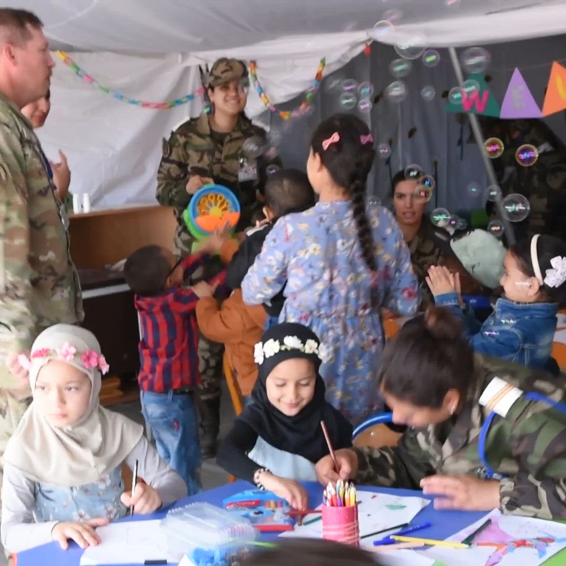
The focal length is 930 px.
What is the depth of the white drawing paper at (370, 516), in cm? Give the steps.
Edge pixels: (280, 535), (430, 500)
Real size across the view ≈ 33.5 cm
Size in the image = √((430 - 280)² + (535 - 500)²) = 154 px
Depth = focal length × real size / size in the image = 930 × 33.5 / 154 = 202.3 cm
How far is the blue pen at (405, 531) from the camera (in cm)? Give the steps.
Edge pixels: (374, 545), (430, 522)
Real size across the view ≈ 12.5 cm
Size in the image = √((430 - 374)² + (545 - 522)²) = 61 px
Depth = focal length × real size / size in the image = 930 × 12.5 / 61 = 190.6 cm
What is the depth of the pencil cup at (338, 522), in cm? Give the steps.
Edge pixels: (354, 504), (354, 546)
Real size across the view ≈ 8.0 cm
Size in the image = 546 - 504 = 42 px
Depth = focal length × real size / size in the image = 930 × 8.0 / 42 = 177.1 cm
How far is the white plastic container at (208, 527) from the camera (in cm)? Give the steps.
Edge pixels: (166, 549), (255, 529)
Real size across the view ≈ 19.2 cm
Size in the image = √((255 - 166)² + (549 - 529)²) = 91 px
Depth = focal length × real size / size in the image = 930 × 19.2 / 91 = 196.2 cm
